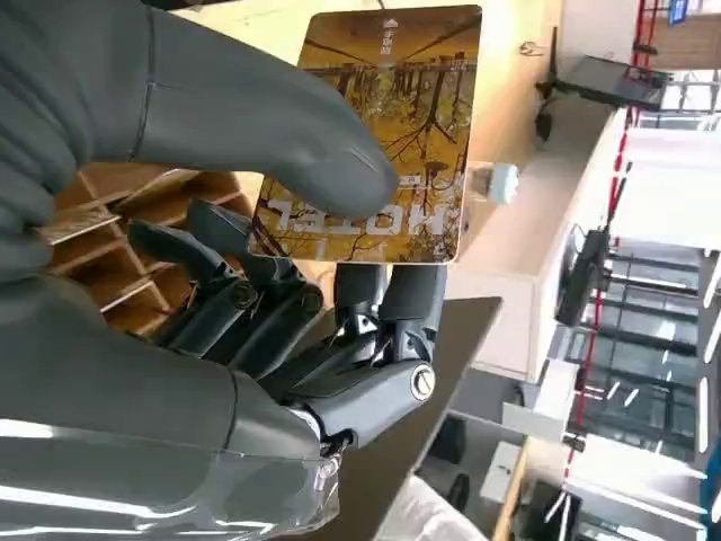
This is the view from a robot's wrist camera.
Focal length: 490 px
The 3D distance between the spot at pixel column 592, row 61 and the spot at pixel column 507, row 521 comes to 7 feet.
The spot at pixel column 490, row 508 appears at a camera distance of 8 feet.
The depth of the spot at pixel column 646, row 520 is 15 feet.
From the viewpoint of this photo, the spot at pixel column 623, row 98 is 5 feet away.
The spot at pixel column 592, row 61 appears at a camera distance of 5 feet.
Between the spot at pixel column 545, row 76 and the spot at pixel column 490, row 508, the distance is 7 feet.
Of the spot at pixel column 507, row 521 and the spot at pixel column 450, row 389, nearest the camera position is the spot at pixel column 450, row 389.
